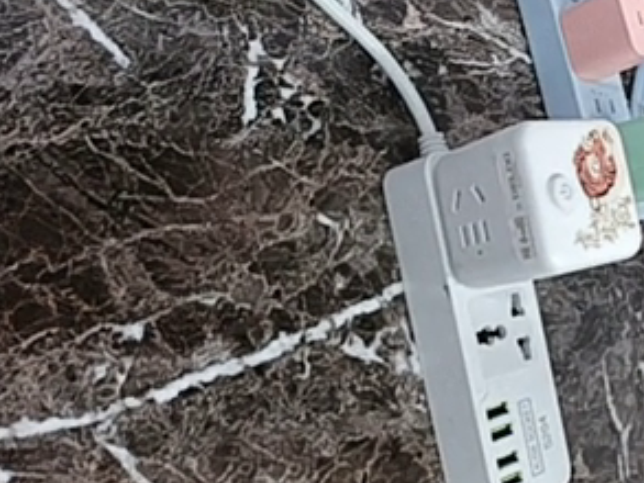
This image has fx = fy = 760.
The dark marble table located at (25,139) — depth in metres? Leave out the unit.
0.26
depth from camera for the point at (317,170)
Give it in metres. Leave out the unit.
0.32
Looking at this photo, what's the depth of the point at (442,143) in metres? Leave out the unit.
0.34
